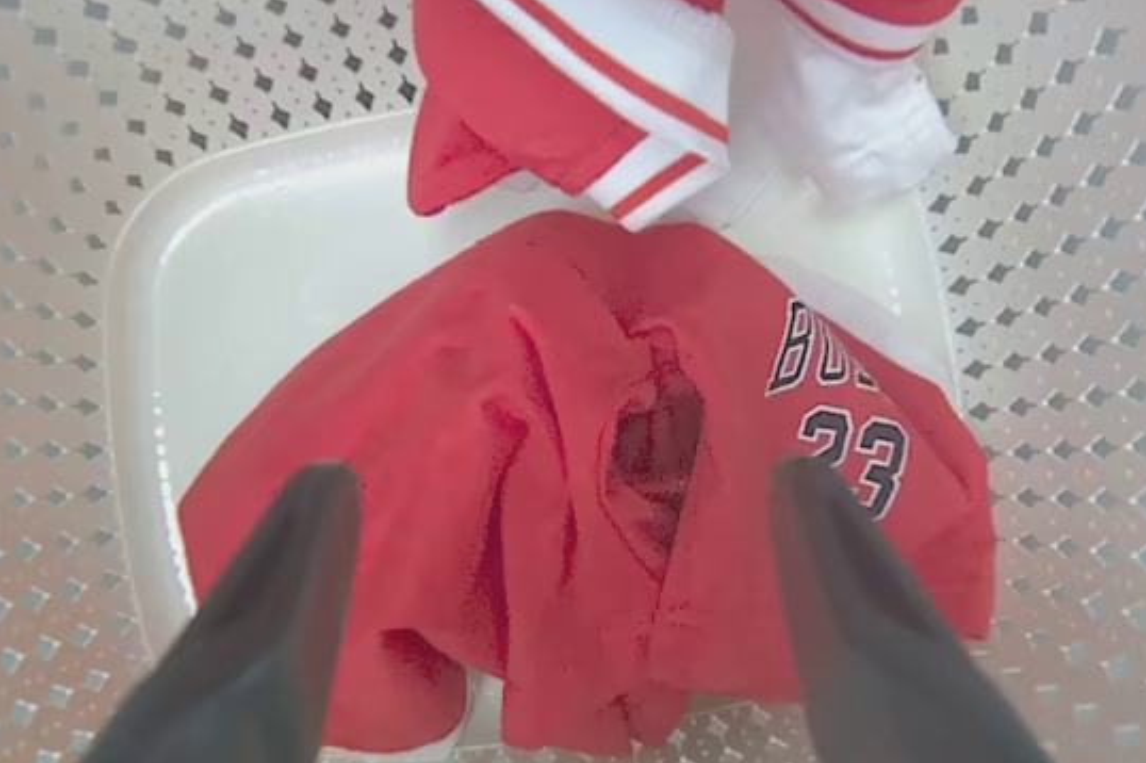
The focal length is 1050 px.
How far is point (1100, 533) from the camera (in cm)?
25.4
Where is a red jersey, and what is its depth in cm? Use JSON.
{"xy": [552, 393], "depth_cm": 21.9}
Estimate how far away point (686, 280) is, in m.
0.244
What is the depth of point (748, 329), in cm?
25.3
